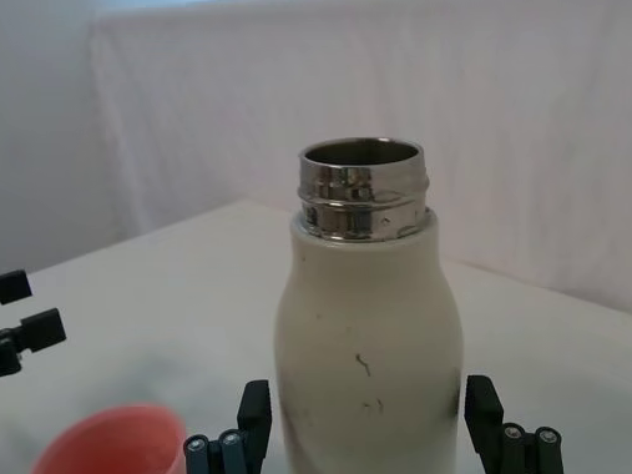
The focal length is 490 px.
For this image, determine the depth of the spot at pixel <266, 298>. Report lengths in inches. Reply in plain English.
From the lens, the spot at pixel <266, 298> is about 20.7 inches away.

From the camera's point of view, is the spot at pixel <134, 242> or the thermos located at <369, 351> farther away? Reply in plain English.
Of the two, the thermos located at <369, 351> and the spot at pixel <134, 242>, the farther is the spot at pixel <134, 242>.

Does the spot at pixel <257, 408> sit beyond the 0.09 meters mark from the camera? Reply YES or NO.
YES

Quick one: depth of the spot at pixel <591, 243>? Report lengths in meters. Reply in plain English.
The distance between the lens and the spot at pixel <591, 243> is 0.445 meters.

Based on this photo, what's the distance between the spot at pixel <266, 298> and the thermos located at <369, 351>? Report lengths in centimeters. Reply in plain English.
The spot at pixel <266, 298> and the thermos located at <369, 351> sit about 38.3 centimeters from each other.

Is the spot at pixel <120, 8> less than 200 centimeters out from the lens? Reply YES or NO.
YES

